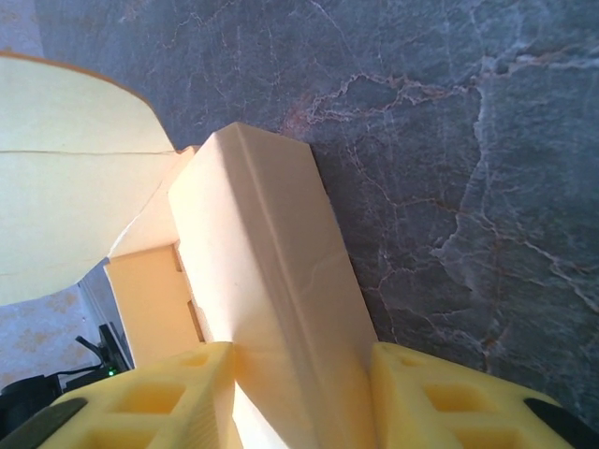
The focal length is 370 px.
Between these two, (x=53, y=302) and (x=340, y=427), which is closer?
(x=340, y=427)

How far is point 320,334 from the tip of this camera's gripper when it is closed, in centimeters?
1.3

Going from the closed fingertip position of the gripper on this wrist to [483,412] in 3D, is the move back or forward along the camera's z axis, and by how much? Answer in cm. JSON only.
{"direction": "back", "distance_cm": 3.2}

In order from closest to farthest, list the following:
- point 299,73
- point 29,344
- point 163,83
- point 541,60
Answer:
point 541,60 → point 299,73 → point 163,83 → point 29,344

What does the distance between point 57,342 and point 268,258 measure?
84.6 centimetres

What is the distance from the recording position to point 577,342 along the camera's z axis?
0.070 meters

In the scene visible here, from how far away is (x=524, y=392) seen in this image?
0.216ft

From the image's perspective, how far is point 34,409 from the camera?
0.412m

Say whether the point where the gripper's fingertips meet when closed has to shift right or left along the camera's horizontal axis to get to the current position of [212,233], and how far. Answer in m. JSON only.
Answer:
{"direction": "left", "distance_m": 0.024}

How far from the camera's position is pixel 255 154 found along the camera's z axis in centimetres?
8.8

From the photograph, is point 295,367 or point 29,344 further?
point 29,344

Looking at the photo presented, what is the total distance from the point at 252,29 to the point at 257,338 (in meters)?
0.105

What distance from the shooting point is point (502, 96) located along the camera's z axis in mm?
72

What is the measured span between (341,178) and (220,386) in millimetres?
65

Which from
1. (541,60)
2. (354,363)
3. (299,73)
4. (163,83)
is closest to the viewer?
(541,60)

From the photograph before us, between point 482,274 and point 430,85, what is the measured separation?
0.146ft

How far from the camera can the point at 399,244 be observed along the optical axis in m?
0.099

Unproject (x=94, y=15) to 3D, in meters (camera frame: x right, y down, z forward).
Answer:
(-0.158, -0.156, 0.273)

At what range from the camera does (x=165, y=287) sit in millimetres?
204

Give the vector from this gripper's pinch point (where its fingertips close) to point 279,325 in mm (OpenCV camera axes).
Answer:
(-6, -12, -13)

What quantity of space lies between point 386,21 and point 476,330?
0.077 metres

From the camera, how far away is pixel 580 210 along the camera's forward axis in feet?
0.215

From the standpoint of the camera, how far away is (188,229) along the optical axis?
106mm

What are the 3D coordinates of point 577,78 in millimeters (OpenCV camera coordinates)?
(47, -25, 62)

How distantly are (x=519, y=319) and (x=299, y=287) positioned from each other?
0.048 meters

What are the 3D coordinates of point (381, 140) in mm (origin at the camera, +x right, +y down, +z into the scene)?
(21, -21, 96)
